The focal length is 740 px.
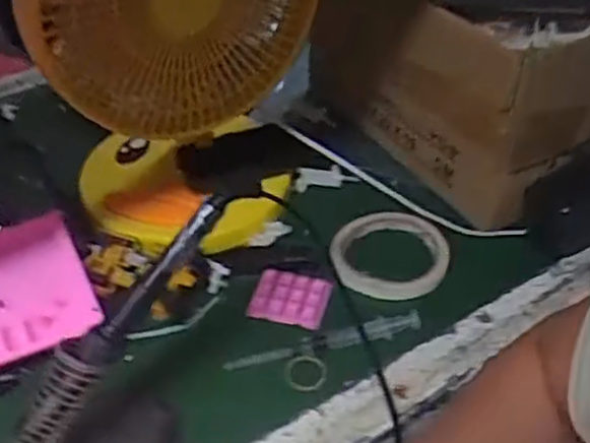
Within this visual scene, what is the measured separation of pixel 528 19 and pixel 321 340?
360mm

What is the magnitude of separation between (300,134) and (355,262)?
13.3 centimetres

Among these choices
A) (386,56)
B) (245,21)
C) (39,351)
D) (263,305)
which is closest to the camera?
(39,351)

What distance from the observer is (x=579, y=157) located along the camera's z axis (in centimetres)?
63.5

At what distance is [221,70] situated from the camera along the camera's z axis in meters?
0.565

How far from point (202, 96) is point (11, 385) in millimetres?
255

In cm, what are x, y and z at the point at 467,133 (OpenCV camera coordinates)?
(15.0, -7.7, 63.5)

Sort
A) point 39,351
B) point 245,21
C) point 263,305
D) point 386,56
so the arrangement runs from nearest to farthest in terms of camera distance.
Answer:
point 39,351 → point 263,305 → point 245,21 → point 386,56

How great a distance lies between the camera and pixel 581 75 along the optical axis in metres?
0.549

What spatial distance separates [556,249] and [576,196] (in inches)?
1.97

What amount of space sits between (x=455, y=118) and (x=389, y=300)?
0.543 ft

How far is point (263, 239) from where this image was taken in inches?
25.14

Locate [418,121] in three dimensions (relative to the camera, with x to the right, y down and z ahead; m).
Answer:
(0.111, -0.089, 0.653)

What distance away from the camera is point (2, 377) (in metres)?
0.543

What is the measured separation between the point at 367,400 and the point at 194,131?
25.0 cm

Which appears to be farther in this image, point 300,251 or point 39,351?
point 300,251

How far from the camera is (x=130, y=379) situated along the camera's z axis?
533 mm

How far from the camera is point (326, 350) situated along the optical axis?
1.827 feet

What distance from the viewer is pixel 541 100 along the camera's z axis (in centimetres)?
54.2

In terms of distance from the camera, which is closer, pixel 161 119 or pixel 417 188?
pixel 161 119

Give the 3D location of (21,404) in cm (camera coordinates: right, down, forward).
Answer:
(-19.2, 12.9, 52.8)

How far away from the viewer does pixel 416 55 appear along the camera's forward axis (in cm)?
62.7
